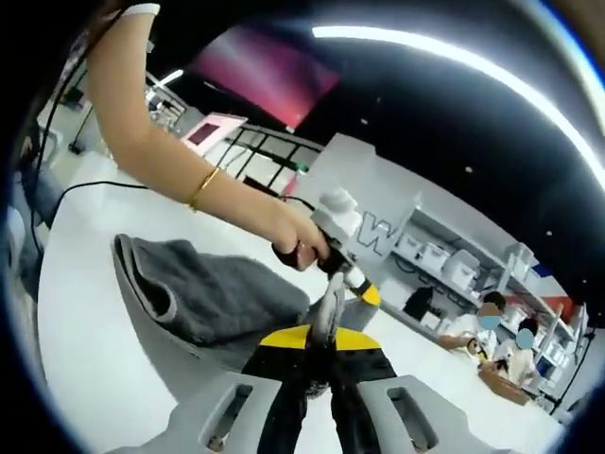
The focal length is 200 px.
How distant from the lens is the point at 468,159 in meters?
1.853

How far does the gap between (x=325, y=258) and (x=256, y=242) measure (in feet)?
1.771

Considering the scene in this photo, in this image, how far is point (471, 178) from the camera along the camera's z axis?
2.063 metres

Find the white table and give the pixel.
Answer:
(85, 369)

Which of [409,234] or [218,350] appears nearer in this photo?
[218,350]

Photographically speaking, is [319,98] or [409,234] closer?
[319,98]

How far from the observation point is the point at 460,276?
68.18 inches

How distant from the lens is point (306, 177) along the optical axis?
3.041 meters

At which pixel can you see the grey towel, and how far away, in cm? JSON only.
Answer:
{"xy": [203, 293], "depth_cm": 19.8}

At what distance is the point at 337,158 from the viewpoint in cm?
300.6

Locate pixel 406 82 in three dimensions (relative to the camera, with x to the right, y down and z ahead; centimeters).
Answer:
(98.0, -163.3, 148.6)

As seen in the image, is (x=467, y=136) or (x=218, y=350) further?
(x=467, y=136)

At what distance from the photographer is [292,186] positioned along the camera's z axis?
2965 millimetres

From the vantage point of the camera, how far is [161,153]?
0.481ft

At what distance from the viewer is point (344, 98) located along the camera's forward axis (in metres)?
2.306

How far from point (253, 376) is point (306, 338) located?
3.9cm

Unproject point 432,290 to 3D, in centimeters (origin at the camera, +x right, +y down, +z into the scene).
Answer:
(147.4, 67.9, 213.2)

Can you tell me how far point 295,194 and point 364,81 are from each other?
6.321ft

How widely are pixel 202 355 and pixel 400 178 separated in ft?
10.587
